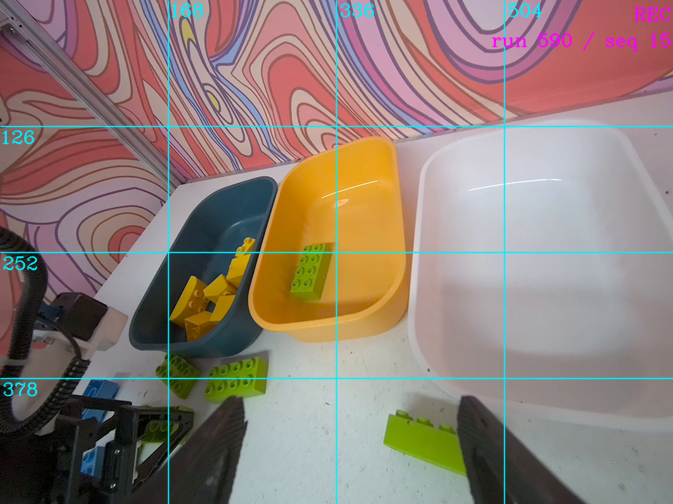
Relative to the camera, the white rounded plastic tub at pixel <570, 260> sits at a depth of 0.243 m.
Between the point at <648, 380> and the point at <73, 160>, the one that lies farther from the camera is the point at <73, 160>.
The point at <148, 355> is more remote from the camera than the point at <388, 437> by 0.209 m.
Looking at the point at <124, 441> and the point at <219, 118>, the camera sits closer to the point at <124, 441>.
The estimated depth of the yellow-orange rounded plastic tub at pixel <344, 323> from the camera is 0.234 m.
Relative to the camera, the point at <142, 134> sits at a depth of 0.688 m.
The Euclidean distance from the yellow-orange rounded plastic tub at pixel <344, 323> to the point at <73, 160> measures 0.699 m.
